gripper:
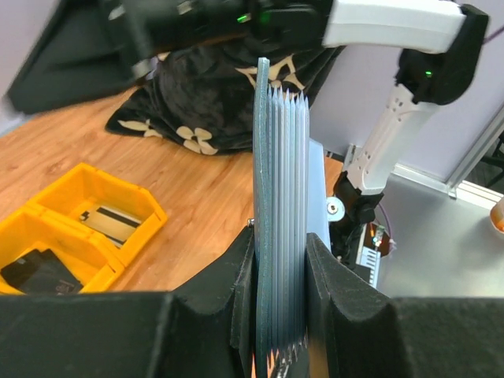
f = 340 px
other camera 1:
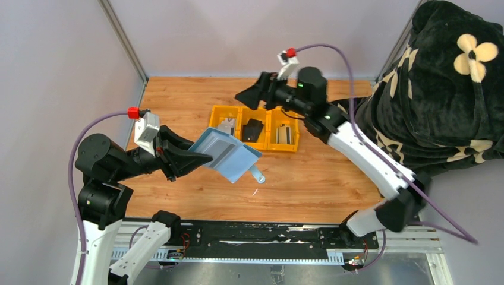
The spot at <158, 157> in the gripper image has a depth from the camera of 79.7 cm.
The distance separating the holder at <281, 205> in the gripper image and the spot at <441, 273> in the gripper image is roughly 70.6 cm.
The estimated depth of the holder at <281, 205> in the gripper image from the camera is 10.9 cm.
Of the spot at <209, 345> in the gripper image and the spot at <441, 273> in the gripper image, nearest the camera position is the spot at <209, 345> in the gripper image.
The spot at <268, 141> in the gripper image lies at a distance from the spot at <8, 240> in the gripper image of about 59.3 cm.
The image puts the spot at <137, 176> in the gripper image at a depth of 74.9 cm.
